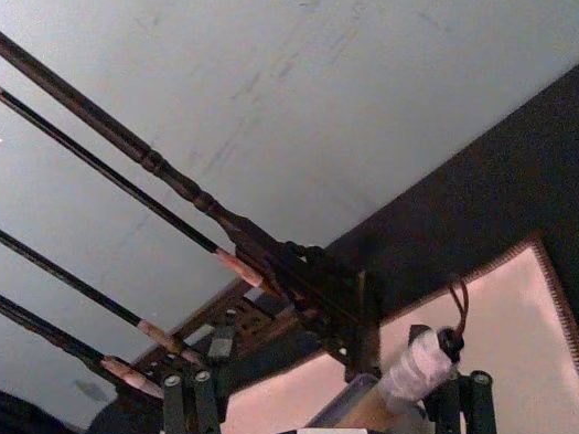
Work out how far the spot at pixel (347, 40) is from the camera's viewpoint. 35.5 cm
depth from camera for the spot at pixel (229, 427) 42.4 cm
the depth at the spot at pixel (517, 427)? 20.1 cm
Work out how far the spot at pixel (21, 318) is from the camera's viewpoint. 38.8 cm
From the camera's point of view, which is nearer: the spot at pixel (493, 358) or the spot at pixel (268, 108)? the spot at pixel (493, 358)
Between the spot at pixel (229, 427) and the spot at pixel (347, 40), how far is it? 37.2 cm
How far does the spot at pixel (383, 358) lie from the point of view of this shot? 30.6 cm
